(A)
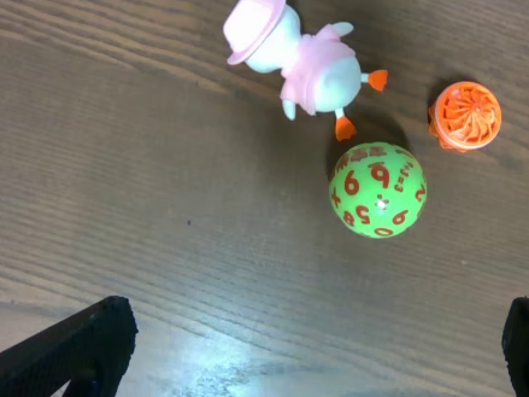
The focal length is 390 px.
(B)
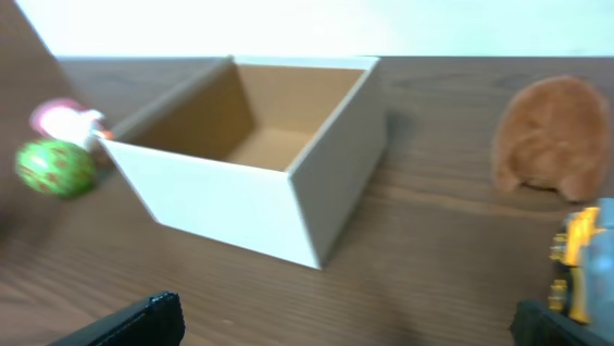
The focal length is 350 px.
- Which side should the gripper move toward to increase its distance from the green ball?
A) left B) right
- B
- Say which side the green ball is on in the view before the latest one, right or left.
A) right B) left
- A
